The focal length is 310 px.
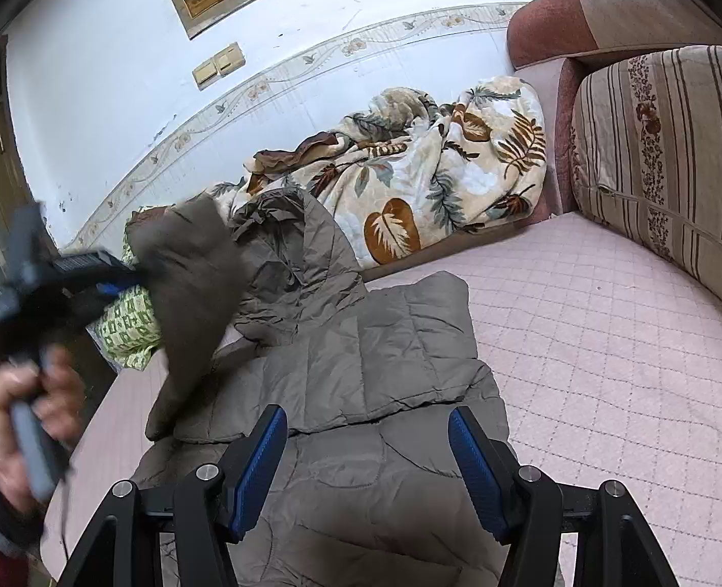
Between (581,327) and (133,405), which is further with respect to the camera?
(133,405)

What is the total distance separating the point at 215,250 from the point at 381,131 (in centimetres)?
56.0

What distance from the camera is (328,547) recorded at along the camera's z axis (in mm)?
179

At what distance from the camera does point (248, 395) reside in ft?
1.210

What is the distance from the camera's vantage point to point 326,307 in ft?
1.638

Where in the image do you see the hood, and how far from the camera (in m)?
(296, 241), 0.581 m

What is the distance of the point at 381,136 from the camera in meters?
0.687

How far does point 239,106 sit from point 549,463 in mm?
1054

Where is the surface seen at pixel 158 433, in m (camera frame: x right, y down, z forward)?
(-0.325, 0.211, 0.383)

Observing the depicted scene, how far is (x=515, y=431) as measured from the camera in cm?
23.9

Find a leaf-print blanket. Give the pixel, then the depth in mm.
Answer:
(423, 170), 563 mm

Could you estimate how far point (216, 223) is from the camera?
0.298 meters

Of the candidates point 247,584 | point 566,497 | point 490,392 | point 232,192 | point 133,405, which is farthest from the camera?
point 232,192

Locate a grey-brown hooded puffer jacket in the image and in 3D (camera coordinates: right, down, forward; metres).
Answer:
(372, 363), at (0.012, 0.074, 0.323)

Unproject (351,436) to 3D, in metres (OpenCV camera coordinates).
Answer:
(-0.010, 0.135, 0.276)

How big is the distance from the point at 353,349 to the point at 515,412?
197 millimetres

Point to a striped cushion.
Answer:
(678, 170)

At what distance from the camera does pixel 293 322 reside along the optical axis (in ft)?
1.794

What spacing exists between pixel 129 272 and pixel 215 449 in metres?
0.241

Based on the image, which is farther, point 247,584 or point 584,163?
point 584,163

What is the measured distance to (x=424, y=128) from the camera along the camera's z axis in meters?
0.660
